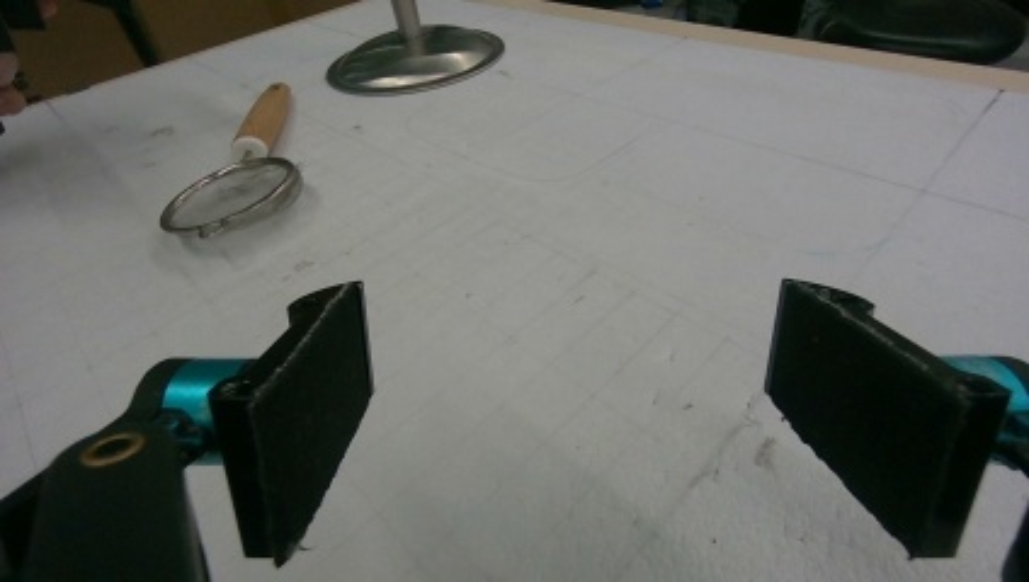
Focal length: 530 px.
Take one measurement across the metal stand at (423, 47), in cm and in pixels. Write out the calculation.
True size ≈ 12.9 cm
Endpoints: (357, 47), (503, 47)
Size in pixels = 503 - 357 = 146 px
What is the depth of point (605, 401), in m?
0.165
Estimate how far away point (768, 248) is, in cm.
21.0
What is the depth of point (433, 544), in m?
0.138
